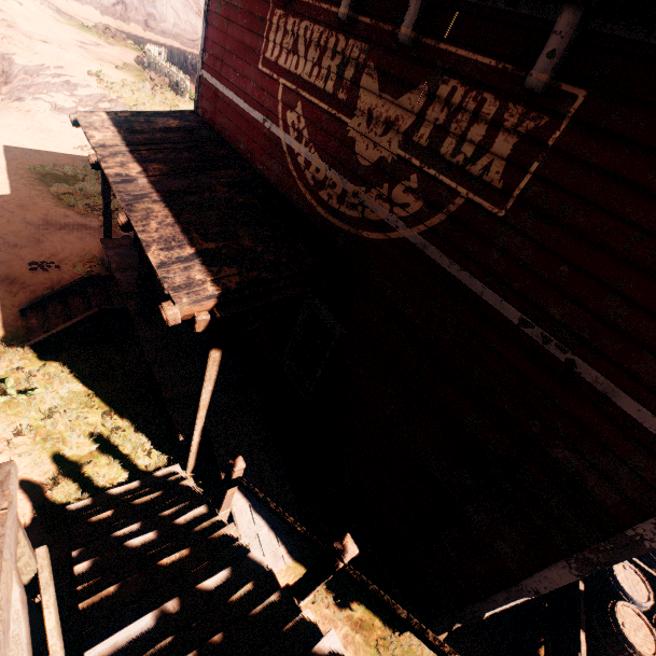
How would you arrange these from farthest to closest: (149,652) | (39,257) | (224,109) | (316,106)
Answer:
(39,257) → (224,109) → (316,106) → (149,652)

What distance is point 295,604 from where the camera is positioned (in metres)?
3.14

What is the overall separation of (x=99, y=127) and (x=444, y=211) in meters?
6.58

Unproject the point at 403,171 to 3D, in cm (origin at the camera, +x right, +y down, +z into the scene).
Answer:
(85, -176, 389)

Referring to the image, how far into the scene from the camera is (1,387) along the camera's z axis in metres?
5.95

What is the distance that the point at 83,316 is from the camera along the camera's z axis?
6864 millimetres

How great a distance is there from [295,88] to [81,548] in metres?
6.64

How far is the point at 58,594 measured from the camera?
172 inches

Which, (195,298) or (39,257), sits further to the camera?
(39,257)

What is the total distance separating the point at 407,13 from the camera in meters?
3.45

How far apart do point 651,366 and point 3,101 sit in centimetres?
2211

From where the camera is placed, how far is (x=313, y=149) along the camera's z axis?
4.98 meters

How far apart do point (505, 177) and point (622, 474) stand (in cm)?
265

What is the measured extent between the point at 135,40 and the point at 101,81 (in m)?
14.0

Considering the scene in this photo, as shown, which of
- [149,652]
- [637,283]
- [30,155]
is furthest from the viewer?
[30,155]

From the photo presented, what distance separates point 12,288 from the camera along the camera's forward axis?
7678 mm

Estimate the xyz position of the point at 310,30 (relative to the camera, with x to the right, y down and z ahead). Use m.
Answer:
(-0.23, -4.01, 4.68)

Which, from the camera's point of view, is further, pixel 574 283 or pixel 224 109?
pixel 224 109

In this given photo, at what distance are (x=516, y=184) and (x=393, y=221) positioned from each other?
1.36 m

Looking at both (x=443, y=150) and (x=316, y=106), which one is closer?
(x=443, y=150)

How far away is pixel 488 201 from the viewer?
10.6 feet

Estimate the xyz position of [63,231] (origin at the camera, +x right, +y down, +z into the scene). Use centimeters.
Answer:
(-743, -272, 970)

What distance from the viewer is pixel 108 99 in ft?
49.8
